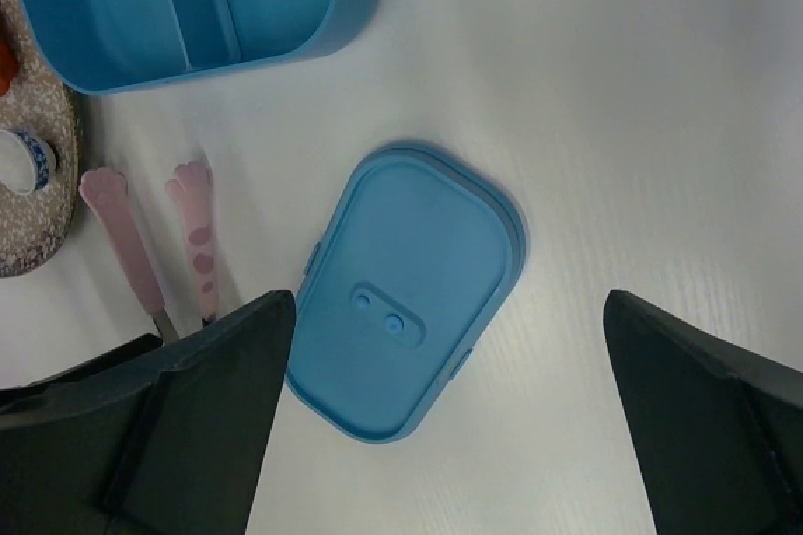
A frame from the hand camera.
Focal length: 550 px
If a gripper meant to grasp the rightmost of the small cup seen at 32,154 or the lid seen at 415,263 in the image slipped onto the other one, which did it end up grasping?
the small cup
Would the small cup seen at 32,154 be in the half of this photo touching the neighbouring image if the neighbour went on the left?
yes
